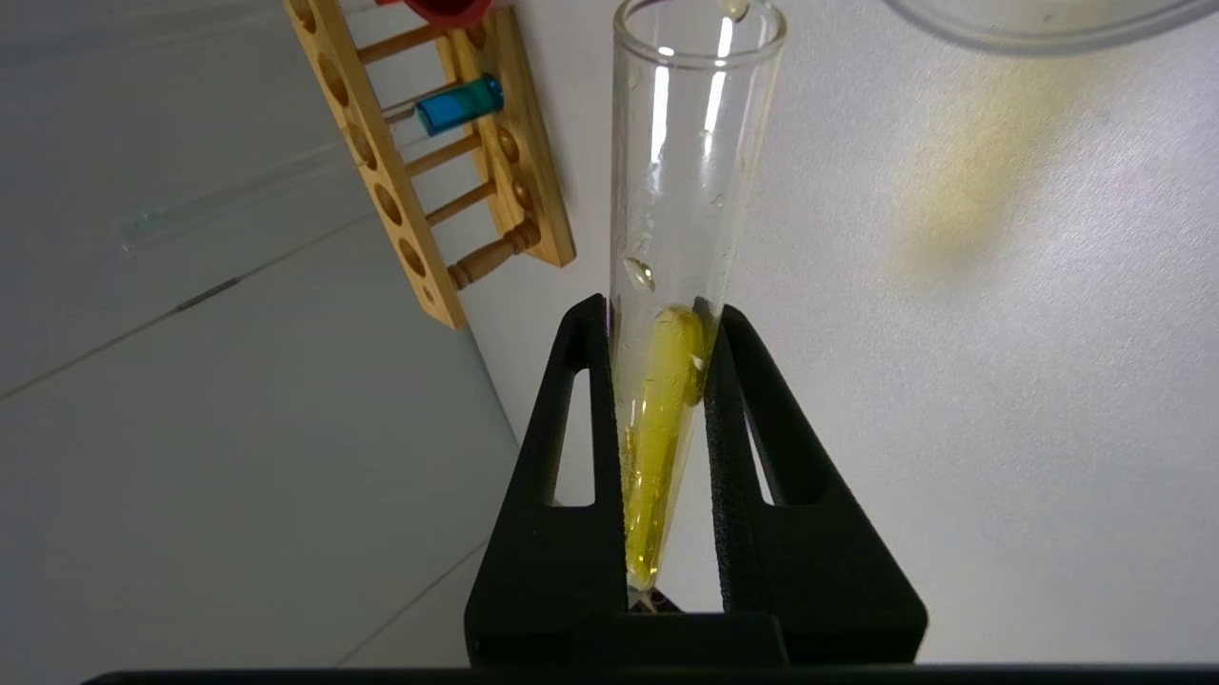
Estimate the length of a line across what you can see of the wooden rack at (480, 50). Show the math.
Actual span: about 9.3 cm
Opposite edges: (359, 170), (534, 91)
Apparent span = sqrt((534 - 359)^2 + (170 - 91)^2) = 192 px
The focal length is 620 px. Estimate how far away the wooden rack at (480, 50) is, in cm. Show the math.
Depth = focal length * actual span / apparent span = 620 * 9.3 / 192 = 30.0 cm
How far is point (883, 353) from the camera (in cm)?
23.3
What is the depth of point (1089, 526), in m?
0.205
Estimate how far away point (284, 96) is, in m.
0.438
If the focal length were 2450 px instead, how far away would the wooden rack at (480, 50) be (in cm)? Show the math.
Depth = focal length * actual span / apparent span = 2450 * 9.3 / 192 = 118.7 cm
